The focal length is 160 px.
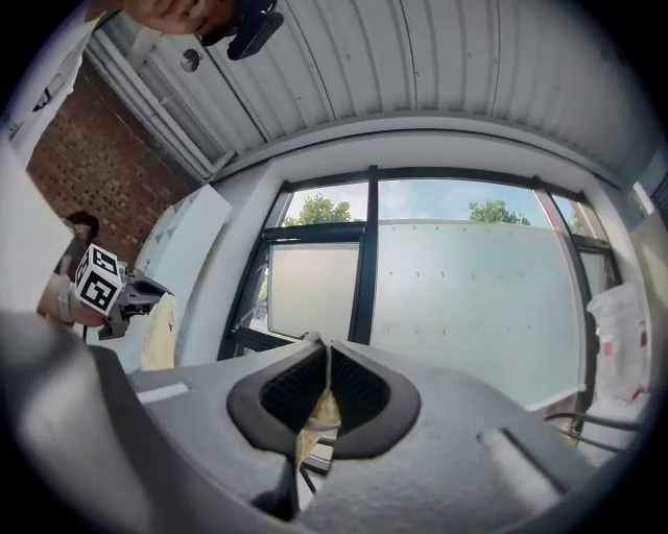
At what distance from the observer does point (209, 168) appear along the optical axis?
1.300 metres

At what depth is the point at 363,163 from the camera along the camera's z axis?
1221 millimetres

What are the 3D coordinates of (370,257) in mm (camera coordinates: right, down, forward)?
(227, -44, 884)

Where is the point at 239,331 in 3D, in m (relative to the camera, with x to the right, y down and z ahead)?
(-0.625, 0.458, 0.954)

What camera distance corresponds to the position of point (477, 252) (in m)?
0.767

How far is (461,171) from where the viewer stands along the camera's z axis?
3.273 feet

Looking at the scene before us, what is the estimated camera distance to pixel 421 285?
81.9 centimetres

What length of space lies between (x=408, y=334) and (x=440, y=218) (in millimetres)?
801

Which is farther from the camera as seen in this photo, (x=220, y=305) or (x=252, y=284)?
(x=252, y=284)

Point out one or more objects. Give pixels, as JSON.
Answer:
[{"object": "ribbed panel ceiling", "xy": [438, 73]}, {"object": "brick wall", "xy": [77, 146]}, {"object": "large dark-framed window", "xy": [470, 293]}]

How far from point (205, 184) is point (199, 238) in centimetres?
136.7

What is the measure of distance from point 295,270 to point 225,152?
5.767ft

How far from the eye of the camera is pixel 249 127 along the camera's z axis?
122.9cm

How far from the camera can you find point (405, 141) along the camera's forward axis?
95.3 cm

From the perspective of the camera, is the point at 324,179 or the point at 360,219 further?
the point at 324,179

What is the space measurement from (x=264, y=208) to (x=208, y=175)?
95.5cm

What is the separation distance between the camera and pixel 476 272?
0.729 metres

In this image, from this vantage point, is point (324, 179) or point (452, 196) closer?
point (452, 196)
